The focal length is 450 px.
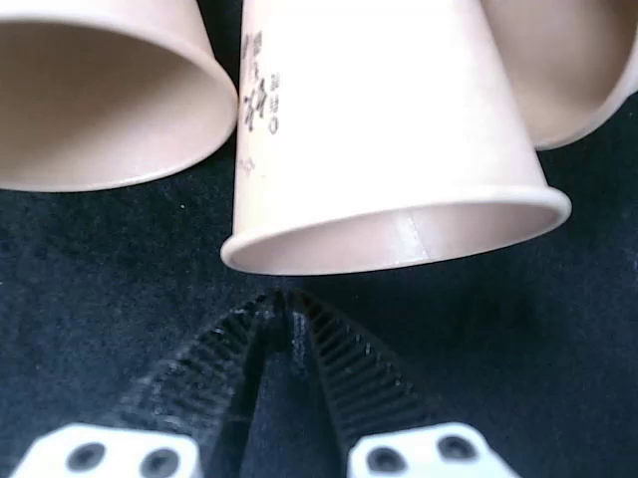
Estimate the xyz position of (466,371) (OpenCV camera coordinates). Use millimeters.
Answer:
(45, 44, 149)

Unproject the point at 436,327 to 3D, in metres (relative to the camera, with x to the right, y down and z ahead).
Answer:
(0.035, 0.029, 0.150)

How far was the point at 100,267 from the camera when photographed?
14.4cm

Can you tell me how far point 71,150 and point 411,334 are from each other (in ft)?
0.405

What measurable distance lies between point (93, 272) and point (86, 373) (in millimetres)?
32

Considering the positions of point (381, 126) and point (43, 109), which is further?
point (43, 109)

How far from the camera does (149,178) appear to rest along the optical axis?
0.143 m

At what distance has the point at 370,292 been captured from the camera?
149 mm

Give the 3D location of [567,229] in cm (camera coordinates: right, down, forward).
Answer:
(8.1, -0.3, 15.4)

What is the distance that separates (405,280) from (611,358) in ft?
0.244

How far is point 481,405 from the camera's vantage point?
0.148 meters

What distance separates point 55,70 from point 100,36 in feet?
0.059

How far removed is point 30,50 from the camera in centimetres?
14.4

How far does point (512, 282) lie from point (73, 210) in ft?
0.481

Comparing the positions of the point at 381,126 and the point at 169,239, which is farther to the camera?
the point at 169,239

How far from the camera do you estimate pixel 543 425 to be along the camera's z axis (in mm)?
149

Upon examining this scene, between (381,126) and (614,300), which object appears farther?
(614,300)

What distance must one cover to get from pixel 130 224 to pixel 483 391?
0.128 metres

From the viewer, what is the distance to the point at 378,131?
0.260ft

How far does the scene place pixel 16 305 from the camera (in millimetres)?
141

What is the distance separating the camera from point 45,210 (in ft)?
0.474
